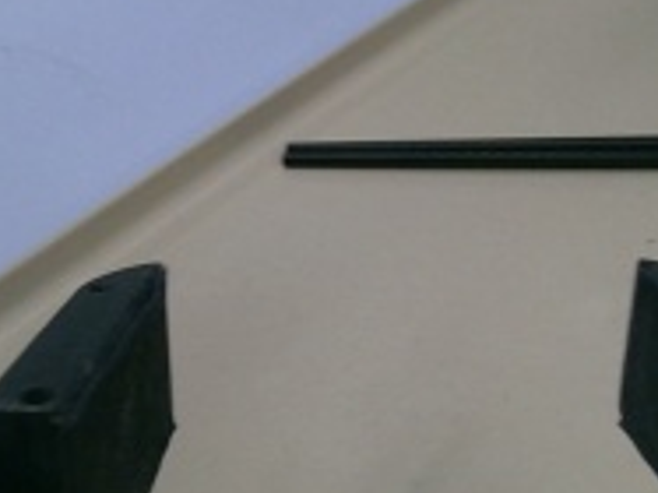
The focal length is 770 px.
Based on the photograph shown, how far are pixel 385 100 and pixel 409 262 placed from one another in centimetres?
7.6

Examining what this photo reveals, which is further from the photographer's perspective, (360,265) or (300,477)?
(360,265)

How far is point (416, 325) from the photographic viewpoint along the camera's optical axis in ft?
0.65

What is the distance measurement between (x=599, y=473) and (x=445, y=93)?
0.14 meters

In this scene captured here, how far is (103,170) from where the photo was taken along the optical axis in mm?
254

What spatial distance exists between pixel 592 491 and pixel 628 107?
0.14 metres

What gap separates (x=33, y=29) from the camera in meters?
0.32

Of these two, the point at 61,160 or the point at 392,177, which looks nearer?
the point at 392,177

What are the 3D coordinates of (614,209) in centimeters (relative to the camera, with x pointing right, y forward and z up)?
(8.2, 22.2, 1.1)

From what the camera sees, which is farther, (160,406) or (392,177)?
(392,177)

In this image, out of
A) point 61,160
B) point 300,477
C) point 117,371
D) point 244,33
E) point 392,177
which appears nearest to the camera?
point 117,371

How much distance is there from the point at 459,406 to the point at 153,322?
10.5 centimetres

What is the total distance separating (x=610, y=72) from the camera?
0.27 meters

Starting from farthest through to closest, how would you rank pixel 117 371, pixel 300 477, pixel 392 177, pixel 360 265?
pixel 392 177 > pixel 360 265 > pixel 300 477 > pixel 117 371

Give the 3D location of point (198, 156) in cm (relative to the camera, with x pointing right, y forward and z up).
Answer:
(-4.1, 23.9, 2.8)

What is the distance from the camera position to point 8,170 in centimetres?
25.7

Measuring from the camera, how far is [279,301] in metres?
0.21

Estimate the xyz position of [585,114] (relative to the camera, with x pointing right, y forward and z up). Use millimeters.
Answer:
(84, 253, 43)

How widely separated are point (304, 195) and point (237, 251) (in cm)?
2.9

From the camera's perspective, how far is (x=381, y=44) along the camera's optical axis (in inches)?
11.13

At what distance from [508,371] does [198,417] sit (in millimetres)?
76

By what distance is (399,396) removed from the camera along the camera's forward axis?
0.601ft

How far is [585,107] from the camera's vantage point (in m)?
0.26
